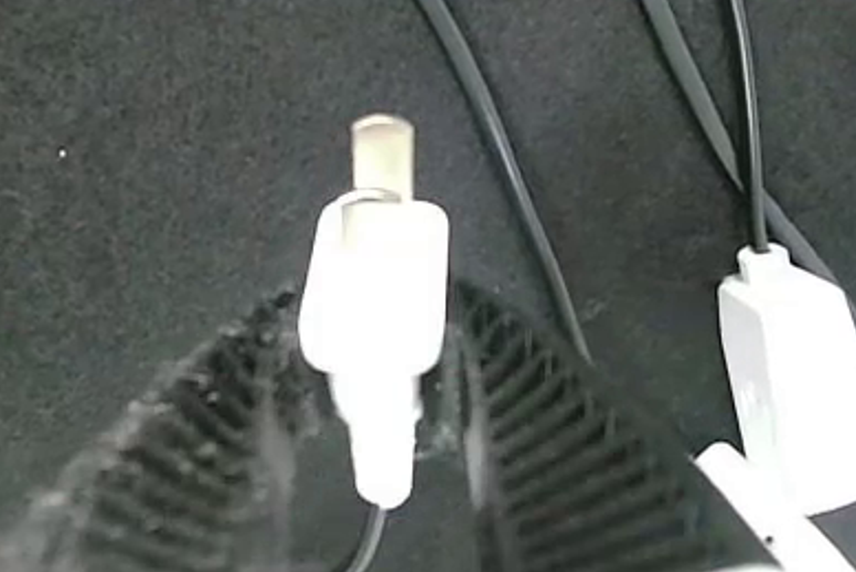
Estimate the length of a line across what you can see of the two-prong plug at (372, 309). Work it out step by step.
Real size ~ 1.7 cm
Edges: (303, 300), (443, 320)
Apparent size = sqrt((443 - 303)**2 + (320 - 300)**2) = 141 px
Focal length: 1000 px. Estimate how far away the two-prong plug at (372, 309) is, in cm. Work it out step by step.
Depth = focal length * real size / apparent size = 1000 * 1.7 / 141 = 12.1 cm
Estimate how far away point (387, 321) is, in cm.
11.9
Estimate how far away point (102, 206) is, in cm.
19.6
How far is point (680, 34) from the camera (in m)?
0.212
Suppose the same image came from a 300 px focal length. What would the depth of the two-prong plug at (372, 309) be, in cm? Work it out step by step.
Depth = focal length * real size / apparent size = 300 * 1.7 / 141 = 3.6 cm
